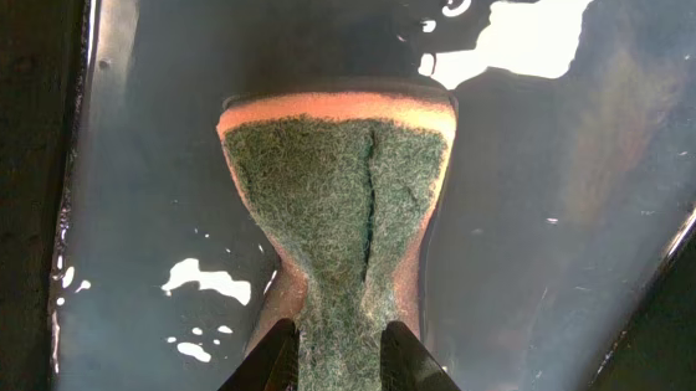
Depth to the orange sponge at [339, 185], please. (in cm) 8.6 cm
Pixel [286, 328] and the narrower black tray at [563, 196]: which one is nearer to the camera? Pixel [286, 328]
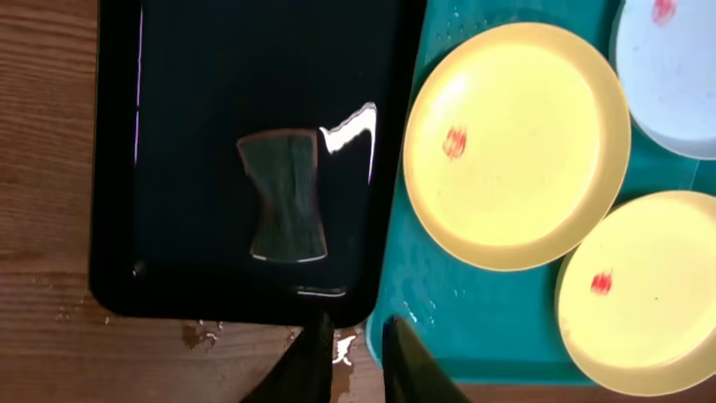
Depth to pixel [288, 284], please. (in cm) 28.4 cm
The dark sponge at [284, 196] and pixel [601, 283]: which one is nearer to the camera? The dark sponge at [284, 196]
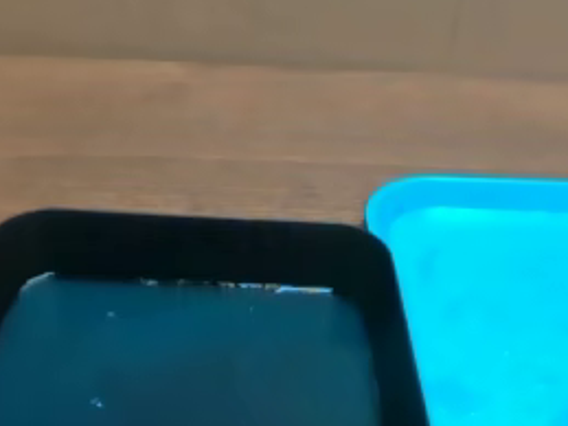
Depth to pixel [503, 60], please. (in cm) 62.0 cm
Pixel [286, 117] and pixel [66, 359]: which one is nearer to the camera? Pixel [66, 359]
